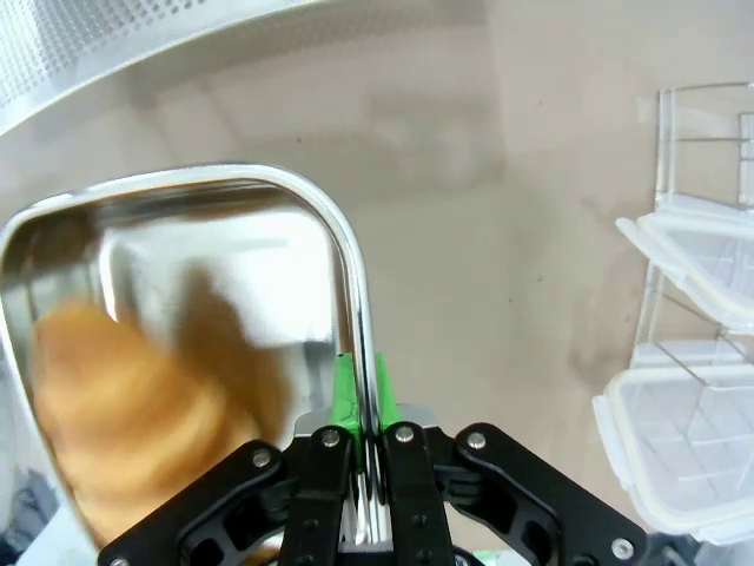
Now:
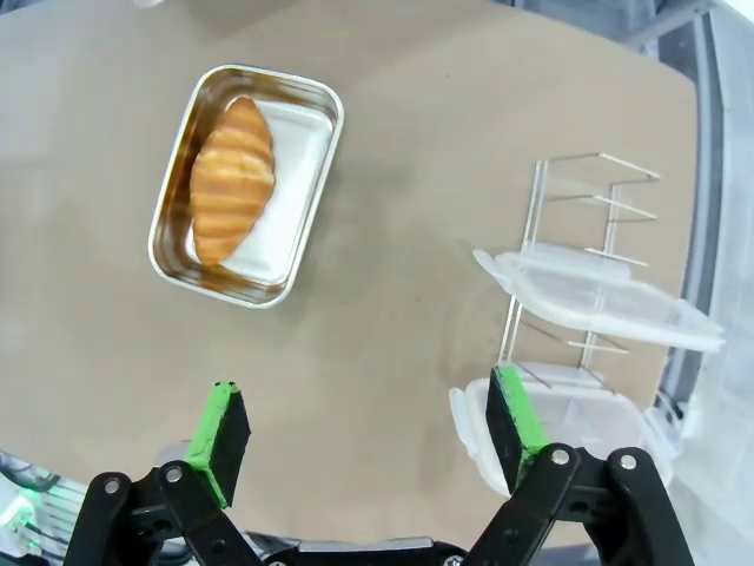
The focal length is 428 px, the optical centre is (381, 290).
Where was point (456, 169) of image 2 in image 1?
[568, 107]
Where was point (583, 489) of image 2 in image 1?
on the gripper
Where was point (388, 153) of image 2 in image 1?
[479, 96]
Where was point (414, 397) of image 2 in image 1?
[540, 396]
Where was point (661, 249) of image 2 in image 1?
out of view
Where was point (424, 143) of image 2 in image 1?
[523, 77]
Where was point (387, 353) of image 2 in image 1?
[506, 348]
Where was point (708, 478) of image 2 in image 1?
out of view
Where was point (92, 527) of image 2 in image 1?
on the gripper
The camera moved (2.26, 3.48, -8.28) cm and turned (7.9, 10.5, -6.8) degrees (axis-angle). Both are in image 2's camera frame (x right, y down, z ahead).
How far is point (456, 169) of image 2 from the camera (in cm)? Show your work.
Match in image 1: (568, 107)
Lens distortion: too large to triangulate
Estimated depth ~ 37.7 cm
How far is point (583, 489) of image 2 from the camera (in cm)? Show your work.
Match in image 1: it moves with the camera, so can't triangulate
Estimated depth ~ 8.4 cm
